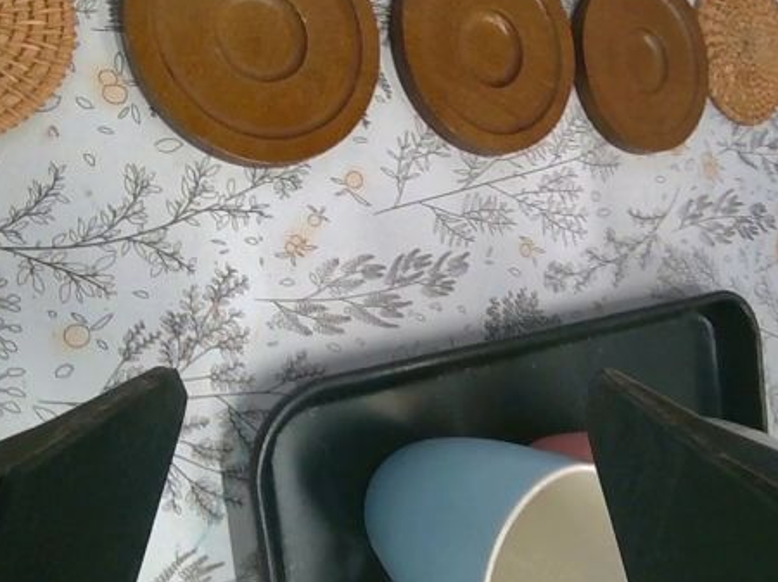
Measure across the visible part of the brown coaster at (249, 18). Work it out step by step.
Physical size ≈ 10.6 cm
Edge pixels: (125, 29), (376, 29)
Apparent size = 376 − 125 = 251 px
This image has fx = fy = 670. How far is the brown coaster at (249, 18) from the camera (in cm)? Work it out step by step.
Distance = focal length × physical size ÷ apparent size = 670 × 10.6 ÷ 251 = 28.3 cm
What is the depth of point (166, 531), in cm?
26.7
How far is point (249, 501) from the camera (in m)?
0.28
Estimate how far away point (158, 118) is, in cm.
26.3
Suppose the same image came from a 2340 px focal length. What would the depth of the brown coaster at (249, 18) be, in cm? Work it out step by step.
Distance = focal length × physical size ÷ apparent size = 2340 × 10.6 ÷ 251 = 98.8 cm
